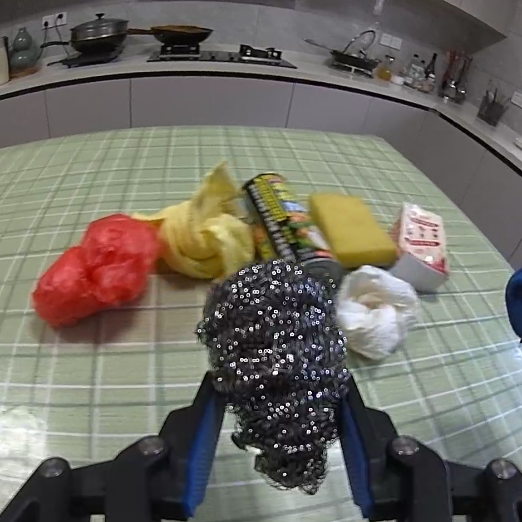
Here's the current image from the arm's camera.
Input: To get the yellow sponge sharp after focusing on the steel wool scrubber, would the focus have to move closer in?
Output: no
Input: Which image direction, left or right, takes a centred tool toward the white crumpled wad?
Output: right
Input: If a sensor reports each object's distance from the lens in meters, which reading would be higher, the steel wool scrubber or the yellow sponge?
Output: the yellow sponge
